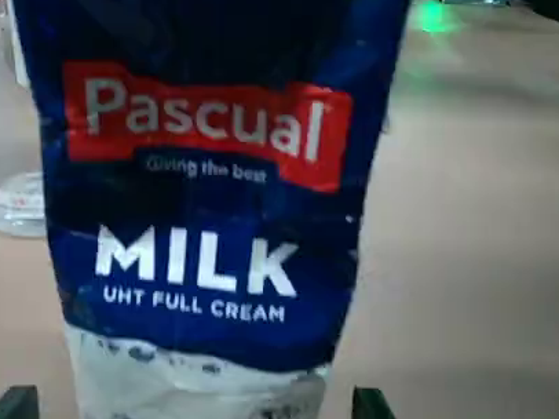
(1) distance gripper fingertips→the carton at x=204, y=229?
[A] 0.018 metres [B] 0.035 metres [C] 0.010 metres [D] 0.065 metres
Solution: [D] 0.065 metres
